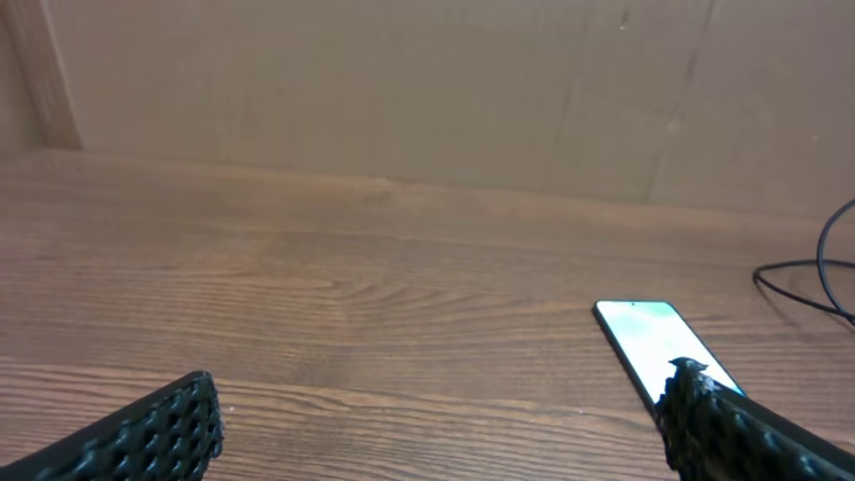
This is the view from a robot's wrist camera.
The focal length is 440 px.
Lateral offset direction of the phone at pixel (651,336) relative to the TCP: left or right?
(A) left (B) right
(B) right
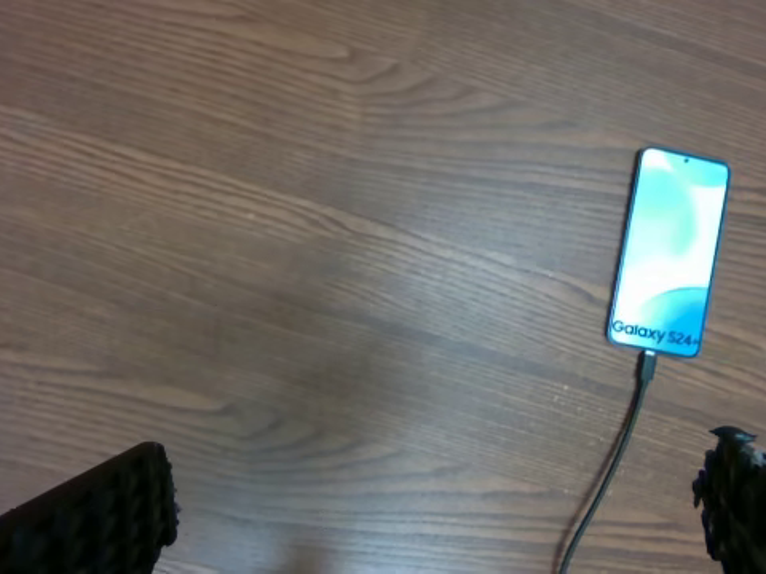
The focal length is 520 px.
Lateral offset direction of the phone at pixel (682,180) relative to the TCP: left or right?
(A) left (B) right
(B) right
